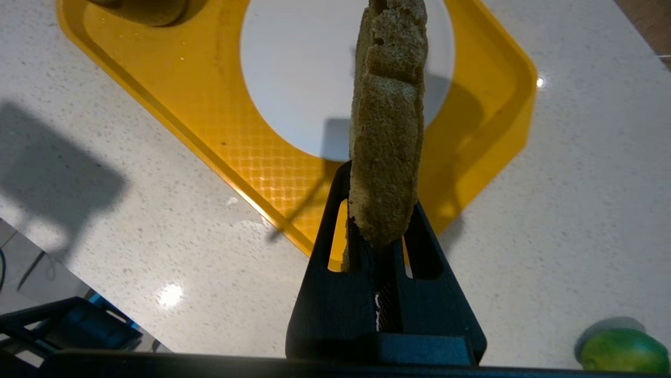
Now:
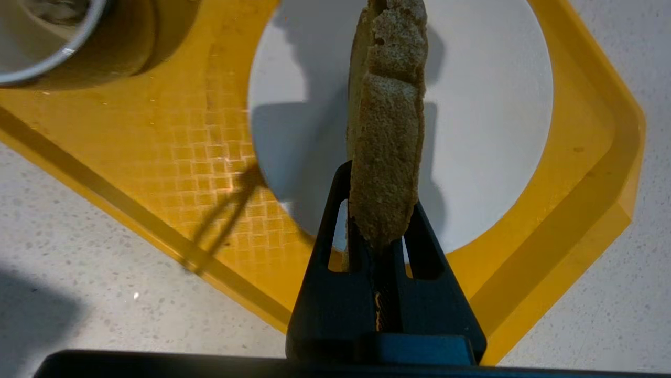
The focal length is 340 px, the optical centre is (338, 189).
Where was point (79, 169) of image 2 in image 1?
[135, 83]
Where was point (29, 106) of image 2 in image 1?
[110, 43]
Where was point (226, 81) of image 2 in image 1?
[229, 31]
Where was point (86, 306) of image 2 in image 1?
[129, 182]
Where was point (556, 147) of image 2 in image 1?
[469, 90]
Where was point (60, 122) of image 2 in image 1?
[126, 54]
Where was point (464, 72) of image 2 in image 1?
hidden
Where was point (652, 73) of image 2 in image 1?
[544, 38]
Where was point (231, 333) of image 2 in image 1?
[222, 213]
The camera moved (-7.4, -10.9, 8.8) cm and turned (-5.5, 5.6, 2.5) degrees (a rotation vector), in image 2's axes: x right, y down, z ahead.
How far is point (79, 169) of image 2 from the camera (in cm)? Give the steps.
Same point in image 1: (135, 83)
Lens distortion: small
With the camera's turn undone = (135, 83) rotated by (5.5, -5.6, -2.5) degrees = (73, 48)
Shift in y = 48 - 169 = -121 px
Pixels from centre = 48 - 189 = -141 px
Depth = (focal length * move down - pixels from centre * move ahead) / shift = (340 * (-10.9) - (-141) * 8.8) / (-121) = (-3706 - (-1240.8)) / (-121) = -2465.2 / (-121) = 20.4 cm
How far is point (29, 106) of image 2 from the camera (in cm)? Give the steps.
Same point in image 1: (110, 43)
Lens distortion: small
With the camera's turn undone = (110, 43) rotated by (5.5, -5.6, -2.5) degrees = (37, 1)
Shift in y = 1 - 106 = -105 px
Pixels from centre = 1 - 189 = -188 px
Depth = (focal length * move down - pixels from centre * move ahead) / shift = (340 * (-10.9) - (-188) * 8.8) / (-105) = (-3706 - (-1654.4)) / (-105) = -2051.6 / (-105) = 19.5 cm
